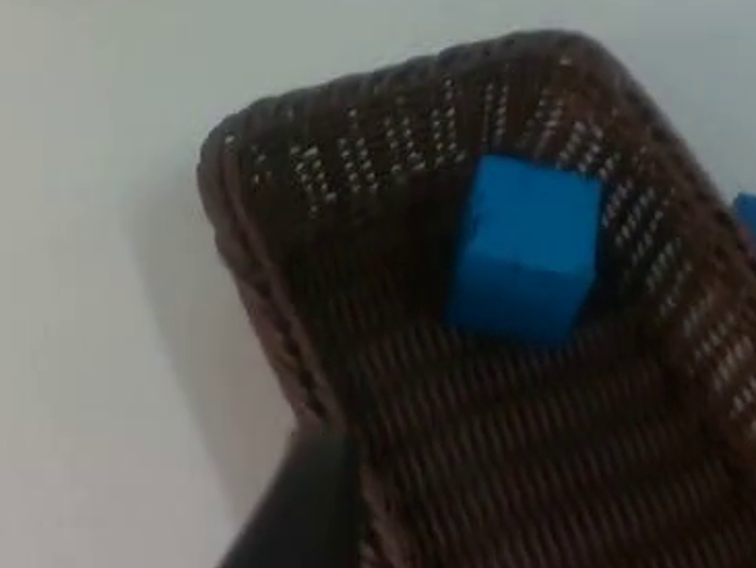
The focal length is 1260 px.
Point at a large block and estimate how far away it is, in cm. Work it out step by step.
Pixel: (525, 246)
Endpoints: (512, 339), (542, 166)
Size in the image = sqrt((542 - 512)**2 + (339 - 166)**2) = 176 px
Physical size ~ 7.1 cm
Depth = focal length * physical size / size in the image = 1260 * 7.1 / 176 = 50.8 cm
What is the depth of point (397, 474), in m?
0.479
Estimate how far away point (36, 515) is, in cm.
47.2
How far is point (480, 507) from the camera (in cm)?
47.2
